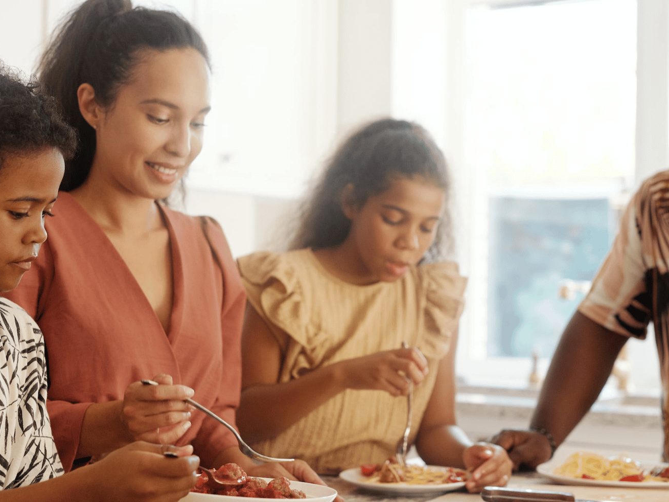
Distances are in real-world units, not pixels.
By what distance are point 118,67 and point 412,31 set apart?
2.00 meters

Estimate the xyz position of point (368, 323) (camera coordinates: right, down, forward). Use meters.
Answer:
(0.07, 0.15, 1.78)

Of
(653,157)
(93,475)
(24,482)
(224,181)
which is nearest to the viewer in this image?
(93,475)

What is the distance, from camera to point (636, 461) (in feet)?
5.01

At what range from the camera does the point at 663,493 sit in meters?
1.35

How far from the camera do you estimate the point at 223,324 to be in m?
1.49

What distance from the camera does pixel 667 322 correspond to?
1.75 m

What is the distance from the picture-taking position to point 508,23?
345 centimetres

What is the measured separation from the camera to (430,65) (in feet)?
10.8

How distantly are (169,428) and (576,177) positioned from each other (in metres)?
2.56

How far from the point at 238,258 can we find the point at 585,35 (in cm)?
204

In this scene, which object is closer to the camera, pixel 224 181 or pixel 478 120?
pixel 224 181

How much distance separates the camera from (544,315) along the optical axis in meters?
3.36

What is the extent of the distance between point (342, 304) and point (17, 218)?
0.93 m

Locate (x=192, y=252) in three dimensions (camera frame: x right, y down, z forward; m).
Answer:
(-0.23, 0.00, 1.44)

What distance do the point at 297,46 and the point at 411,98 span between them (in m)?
0.50

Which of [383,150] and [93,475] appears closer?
[93,475]

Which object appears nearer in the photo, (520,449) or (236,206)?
(520,449)

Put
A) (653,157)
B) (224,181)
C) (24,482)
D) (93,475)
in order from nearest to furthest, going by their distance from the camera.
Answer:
1. (93,475)
2. (24,482)
3. (224,181)
4. (653,157)

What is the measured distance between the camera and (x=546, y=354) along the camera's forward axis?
335cm

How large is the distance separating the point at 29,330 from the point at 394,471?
58cm

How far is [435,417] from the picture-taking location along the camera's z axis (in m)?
1.78

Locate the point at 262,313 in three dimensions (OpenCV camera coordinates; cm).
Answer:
(-14, 12, 171)
